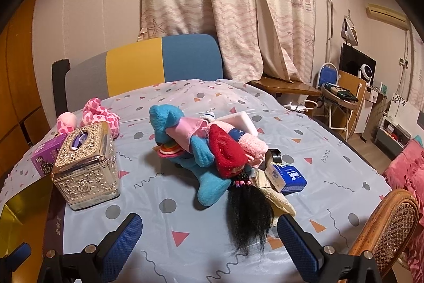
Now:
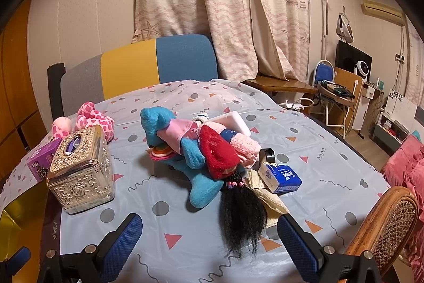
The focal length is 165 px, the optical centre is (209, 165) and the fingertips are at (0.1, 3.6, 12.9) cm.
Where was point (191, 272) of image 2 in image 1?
[198, 269]
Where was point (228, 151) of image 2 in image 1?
[236, 150]
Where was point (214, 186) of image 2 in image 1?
[222, 185]
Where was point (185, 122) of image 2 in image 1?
[195, 121]
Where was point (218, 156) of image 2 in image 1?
[227, 154]
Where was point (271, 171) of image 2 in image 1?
[278, 171]
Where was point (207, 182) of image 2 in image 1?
[215, 181]
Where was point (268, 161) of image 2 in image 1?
[274, 162]
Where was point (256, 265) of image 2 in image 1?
[263, 262]
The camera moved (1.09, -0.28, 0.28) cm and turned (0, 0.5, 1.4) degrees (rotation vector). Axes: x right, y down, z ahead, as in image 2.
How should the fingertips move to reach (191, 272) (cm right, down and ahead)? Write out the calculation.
In image 1: (198, 269)
Lens distortion: too large to triangulate
Estimated depth ≈ 17.8 cm
Right of the camera ≈ -2.3 cm
Down from the camera ≈ 13.7 cm
Offset = (right, down, depth) - fingertips = (-2.3, 13.7, 17.8) - (0.1, 3.6, 12.9) = (-2.4, 10.1, 4.9) cm
Between the fingers? no
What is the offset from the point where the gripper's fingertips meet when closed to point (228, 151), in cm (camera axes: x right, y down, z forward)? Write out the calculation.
In image 1: (236, 150)
Lens distortion: small
Without the rotation = (236, 150) rotated by (0, -0.5, -1.4) degrees = (234, 149)
Parallax in x = 234 - 228 = 6 px, too small to triangulate
Estimated depth ≈ 24.8 cm
Right of the camera = (x - centre x) × depth / focal length = (228 - 209) × 24.8 / 165 = 2.9 cm
Down from the camera = (y - centre y) × depth / focal length = (151 - 165) × 24.8 / 165 = -2.1 cm
Offset = (right, down, depth) - fingertips = (2.9, -2.1, 24.8) - (0.1, 3.6, 12.9) = (2.8, -5.7, 11.9) cm
Between the fingers? no
